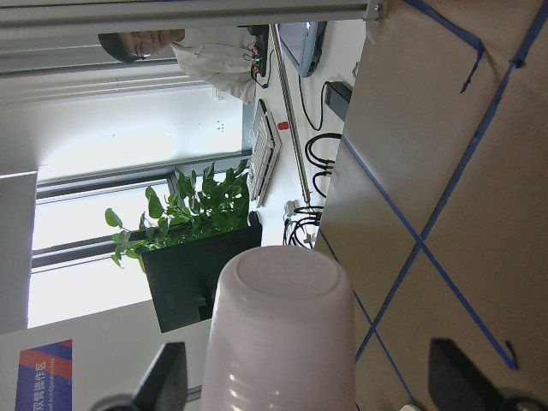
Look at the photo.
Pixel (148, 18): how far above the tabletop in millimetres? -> about 292 millimetres
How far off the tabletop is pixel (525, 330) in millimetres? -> about 0 millimetres
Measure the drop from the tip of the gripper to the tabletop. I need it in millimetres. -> about 280 millimetres
